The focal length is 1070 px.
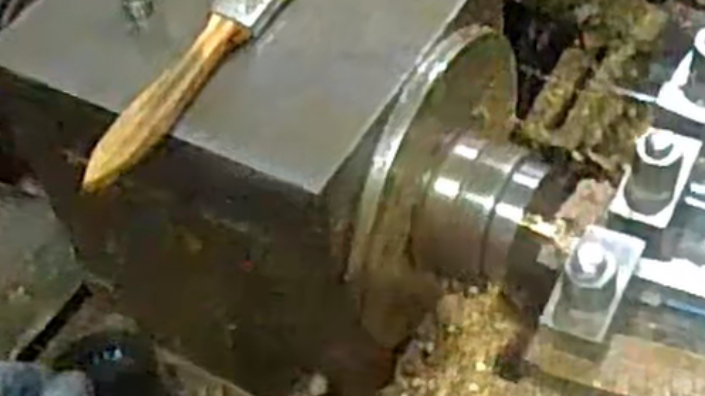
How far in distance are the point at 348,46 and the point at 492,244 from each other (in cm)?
10.4

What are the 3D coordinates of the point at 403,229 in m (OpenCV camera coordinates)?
(0.022, 0.013, 0.455)

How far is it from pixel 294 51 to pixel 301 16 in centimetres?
1.9

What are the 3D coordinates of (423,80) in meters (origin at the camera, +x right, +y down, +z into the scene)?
(0.029, -0.047, 0.432)

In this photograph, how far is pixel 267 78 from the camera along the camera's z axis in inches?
17.34

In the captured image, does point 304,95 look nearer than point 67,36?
Yes

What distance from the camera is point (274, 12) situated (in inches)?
18.01

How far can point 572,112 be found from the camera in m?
0.713

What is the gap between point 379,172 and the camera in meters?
0.425

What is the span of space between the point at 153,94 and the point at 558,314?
18.2 centimetres

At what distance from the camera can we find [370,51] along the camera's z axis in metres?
0.447

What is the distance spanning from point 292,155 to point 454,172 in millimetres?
87

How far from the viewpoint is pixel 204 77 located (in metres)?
0.436

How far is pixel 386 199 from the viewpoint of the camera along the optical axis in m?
0.433

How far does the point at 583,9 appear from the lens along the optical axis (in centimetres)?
68.9

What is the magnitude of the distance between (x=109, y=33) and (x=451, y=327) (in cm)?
23.4

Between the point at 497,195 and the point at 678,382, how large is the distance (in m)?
0.106

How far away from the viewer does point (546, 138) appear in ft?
2.303

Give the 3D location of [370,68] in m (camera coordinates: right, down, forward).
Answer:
(0.008, -0.053, 0.441)
